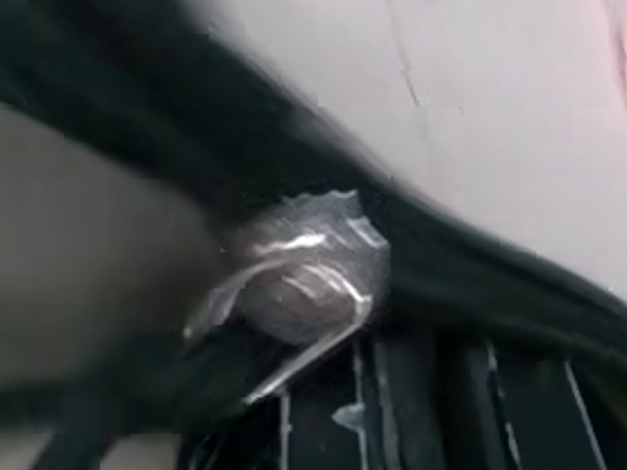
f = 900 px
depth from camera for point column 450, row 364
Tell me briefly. 7.5 cm.
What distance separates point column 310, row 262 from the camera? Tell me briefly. Somewhere near 7.4 cm.
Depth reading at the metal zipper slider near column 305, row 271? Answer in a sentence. It's roughly 7.4 cm from the lens.
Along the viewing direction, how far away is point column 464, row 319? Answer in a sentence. Its depth is about 7.6 cm.
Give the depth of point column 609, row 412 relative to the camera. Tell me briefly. Estimated at 7.0 cm.
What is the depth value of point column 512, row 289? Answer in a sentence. I'd estimate 7.7 cm.
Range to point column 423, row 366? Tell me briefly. Somewhere near 7.4 cm.
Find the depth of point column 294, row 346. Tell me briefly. Looks like 7.2 cm.
